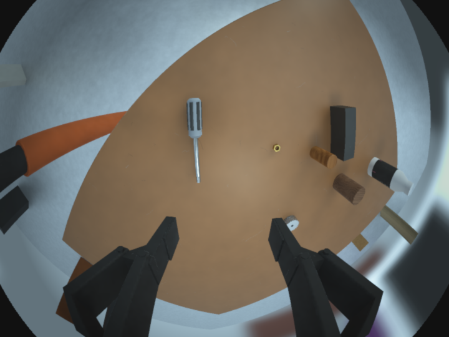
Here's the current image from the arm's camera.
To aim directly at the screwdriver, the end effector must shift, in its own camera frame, up.
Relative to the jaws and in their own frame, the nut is 7.9 cm to the right, 4.7 cm up and 12.4 cm forward.
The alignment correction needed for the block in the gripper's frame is 18.6 cm to the right and 8.0 cm up.
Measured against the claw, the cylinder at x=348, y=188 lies right.
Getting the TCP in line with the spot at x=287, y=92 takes 8.8 cm to the right and 12.8 cm up.
